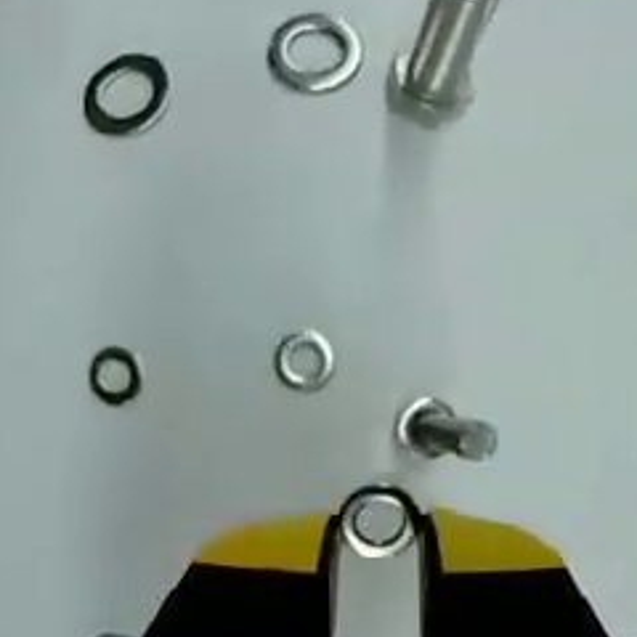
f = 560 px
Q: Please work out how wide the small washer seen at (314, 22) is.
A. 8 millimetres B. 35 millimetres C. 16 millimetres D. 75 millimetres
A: B
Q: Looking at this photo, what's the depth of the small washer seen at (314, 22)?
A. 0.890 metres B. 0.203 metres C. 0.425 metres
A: B
